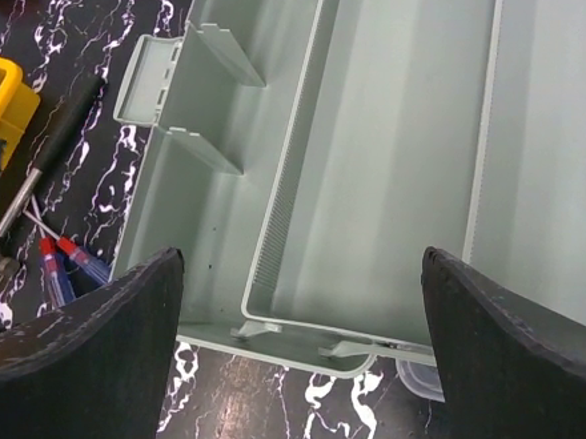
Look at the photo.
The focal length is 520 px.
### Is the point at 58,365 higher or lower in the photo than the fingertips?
lower

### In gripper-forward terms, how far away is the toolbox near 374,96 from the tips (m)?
0.220

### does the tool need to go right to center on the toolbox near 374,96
yes

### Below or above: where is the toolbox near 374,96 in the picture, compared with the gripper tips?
above

